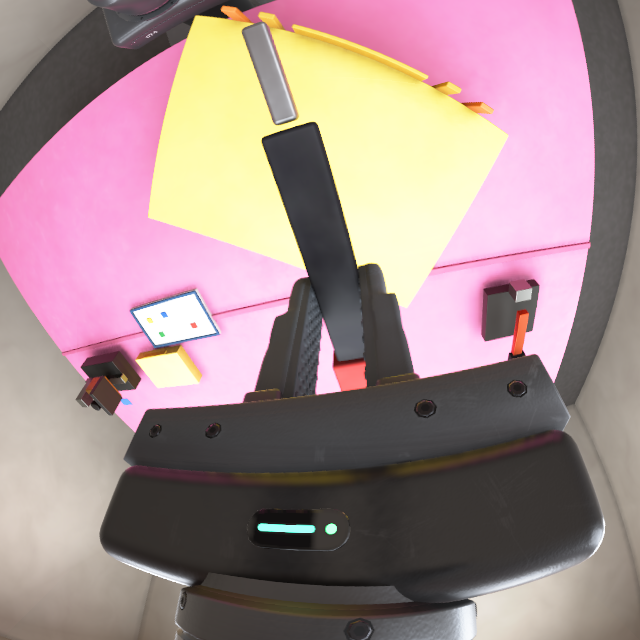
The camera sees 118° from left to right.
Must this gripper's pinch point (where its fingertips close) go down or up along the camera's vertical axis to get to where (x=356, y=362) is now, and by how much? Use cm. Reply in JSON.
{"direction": "down", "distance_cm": 3.9}

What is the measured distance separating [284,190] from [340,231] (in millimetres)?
28

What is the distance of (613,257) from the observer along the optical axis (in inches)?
49.22

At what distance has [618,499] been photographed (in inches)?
49.25

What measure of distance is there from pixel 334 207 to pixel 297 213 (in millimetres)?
15

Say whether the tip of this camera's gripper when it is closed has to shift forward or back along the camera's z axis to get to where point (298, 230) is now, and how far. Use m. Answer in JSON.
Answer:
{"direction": "back", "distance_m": 0.029}

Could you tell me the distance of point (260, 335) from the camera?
0.779 metres

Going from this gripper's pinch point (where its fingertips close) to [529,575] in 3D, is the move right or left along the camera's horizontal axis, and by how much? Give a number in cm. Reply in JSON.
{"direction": "right", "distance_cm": 2.3}

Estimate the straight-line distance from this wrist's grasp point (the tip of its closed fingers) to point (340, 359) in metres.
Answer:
0.040

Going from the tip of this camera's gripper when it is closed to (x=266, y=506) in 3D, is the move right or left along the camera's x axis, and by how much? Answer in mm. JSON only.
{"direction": "left", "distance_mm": 20}

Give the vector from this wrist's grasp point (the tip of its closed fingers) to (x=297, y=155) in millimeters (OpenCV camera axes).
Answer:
(-19, -45, -48)

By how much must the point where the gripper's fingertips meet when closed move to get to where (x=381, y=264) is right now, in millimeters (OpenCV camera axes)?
(89, -73, 332)

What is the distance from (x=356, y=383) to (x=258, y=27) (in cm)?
17.8

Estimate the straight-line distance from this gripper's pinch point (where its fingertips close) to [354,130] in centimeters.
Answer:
32.0

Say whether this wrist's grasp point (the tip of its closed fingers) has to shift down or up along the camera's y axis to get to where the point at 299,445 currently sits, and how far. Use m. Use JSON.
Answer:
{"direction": "down", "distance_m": 0.043}

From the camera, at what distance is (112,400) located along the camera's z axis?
778mm

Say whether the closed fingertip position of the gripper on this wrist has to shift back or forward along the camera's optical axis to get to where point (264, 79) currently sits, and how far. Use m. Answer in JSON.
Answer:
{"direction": "back", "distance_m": 0.064}

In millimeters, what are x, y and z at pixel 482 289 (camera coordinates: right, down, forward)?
(379, -71, 652)

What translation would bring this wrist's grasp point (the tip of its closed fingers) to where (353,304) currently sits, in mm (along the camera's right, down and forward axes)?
(6, 9, -9)

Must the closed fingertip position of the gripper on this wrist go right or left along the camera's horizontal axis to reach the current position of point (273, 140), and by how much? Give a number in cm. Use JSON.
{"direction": "left", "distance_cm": 2.7}
